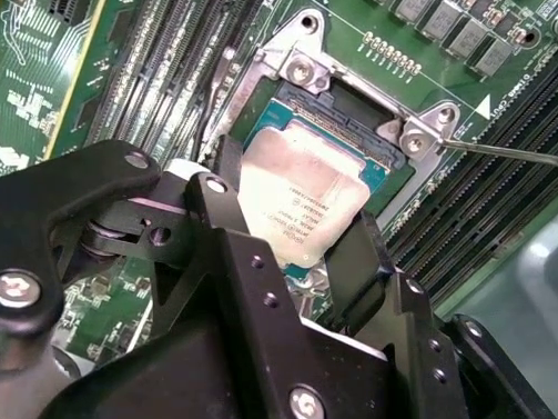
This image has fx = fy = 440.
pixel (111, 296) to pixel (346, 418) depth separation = 12.3 cm
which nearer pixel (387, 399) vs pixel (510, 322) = pixel (387, 399)
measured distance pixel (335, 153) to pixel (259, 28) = 4.7 cm
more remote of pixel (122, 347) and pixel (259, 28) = pixel (122, 347)
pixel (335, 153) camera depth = 14.9 cm
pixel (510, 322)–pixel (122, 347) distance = 17.4 cm
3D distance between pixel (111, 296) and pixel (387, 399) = 15.0 cm
